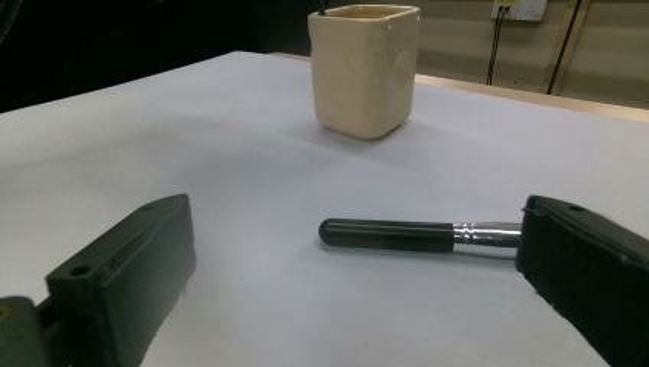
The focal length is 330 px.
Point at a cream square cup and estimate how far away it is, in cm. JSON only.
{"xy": [363, 35], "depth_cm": 26.2}
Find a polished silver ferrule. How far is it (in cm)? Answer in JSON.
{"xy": [490, 233], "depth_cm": 18.7}
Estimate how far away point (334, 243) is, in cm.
20.4
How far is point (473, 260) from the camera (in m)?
0.19
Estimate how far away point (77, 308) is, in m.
0.06
